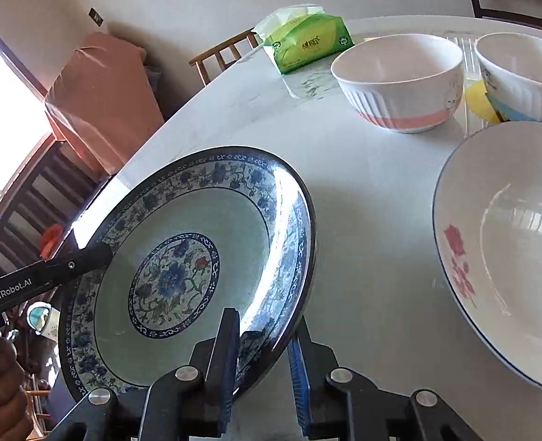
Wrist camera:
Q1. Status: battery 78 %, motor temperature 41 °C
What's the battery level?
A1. 78 %

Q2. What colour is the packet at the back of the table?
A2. Green

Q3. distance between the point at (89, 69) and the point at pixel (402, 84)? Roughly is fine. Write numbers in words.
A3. two hundred twenty-five centimetres

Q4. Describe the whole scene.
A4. A blue-and-white patterned dish is tilted up on a white table among black gripper parts. White bowls with coloured decoration stand on the right, and a green packet lies towards the back. Wooden chair backs and a reddish-brown covered object are visible beyond the table.

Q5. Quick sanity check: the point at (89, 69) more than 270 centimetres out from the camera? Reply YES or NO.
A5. NO

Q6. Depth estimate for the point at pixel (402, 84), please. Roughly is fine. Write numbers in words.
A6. fifteen centimetres

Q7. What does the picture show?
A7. A black gripper is at a white table holding a patterned blue-and-white dish, with several white bowls to the right.

